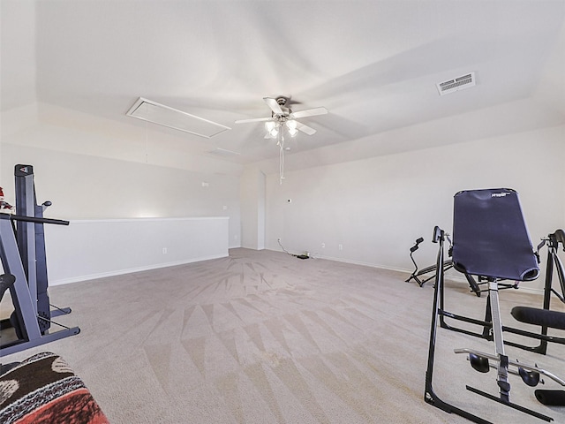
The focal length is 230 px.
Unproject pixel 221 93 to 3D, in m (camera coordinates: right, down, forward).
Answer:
(-0.83, -1.60, 3.14)

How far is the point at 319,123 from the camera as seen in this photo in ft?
13.8

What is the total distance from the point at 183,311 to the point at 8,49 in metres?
3.18

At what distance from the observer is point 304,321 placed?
259 cm

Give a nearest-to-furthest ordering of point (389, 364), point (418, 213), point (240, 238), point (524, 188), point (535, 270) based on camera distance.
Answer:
point (535, 270)
point (389, 364)
point (524, 188)
point (418, 213)
point (240, 238)

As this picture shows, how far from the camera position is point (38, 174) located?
4.26m

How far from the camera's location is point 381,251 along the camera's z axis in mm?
5238

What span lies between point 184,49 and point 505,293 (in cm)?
544

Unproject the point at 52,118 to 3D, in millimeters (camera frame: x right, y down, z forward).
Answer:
(-3855, -1561, 3902)

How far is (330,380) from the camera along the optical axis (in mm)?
1680

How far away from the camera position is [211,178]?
725 cm

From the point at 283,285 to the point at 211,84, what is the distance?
313 centimetres

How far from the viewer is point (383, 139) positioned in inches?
188

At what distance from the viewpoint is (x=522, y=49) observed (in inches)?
89.8

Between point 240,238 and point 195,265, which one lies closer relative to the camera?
point 195,265

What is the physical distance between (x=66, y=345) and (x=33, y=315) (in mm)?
386

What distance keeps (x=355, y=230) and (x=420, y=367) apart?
4.01 meters

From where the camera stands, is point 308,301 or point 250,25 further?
point 308,301

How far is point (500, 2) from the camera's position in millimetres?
1781

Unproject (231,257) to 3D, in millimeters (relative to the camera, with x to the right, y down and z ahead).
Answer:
(-1374, 1231, 6301)

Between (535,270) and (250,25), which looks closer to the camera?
(535,270)

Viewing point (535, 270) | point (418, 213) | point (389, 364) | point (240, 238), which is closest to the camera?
point (535, 270)

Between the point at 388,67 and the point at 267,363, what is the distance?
3.18m
